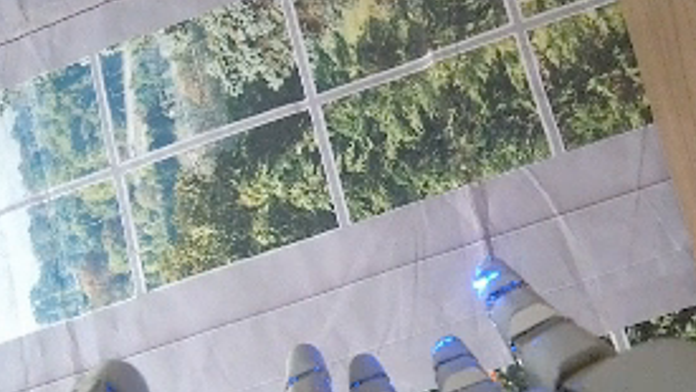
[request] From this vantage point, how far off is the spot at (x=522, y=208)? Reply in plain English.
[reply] The spot at (x=522, y=208) sits about 49.3 centimetres away.
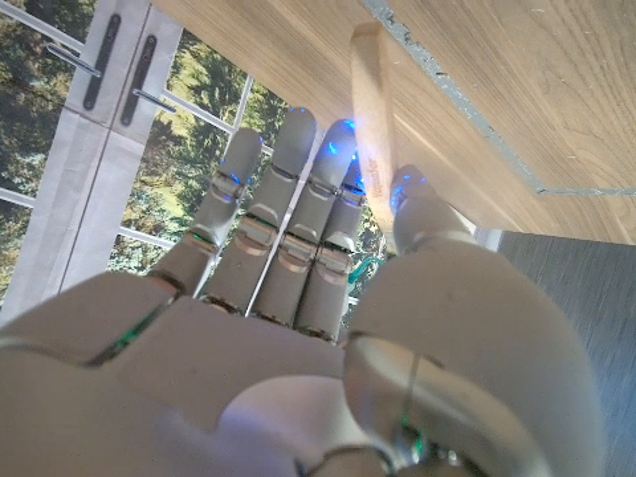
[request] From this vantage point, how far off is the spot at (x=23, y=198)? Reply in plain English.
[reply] The spot at (x=23, y=198) sits about 35.7 centimetres away.
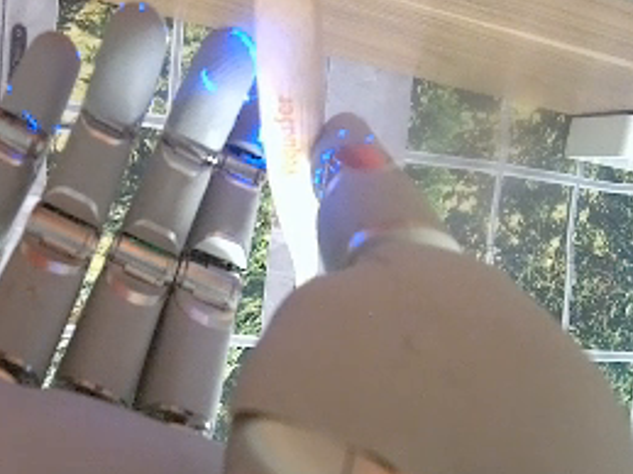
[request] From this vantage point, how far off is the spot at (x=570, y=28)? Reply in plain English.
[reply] The spot at (x=570, y=28) sits about 45.8 centimetres away.
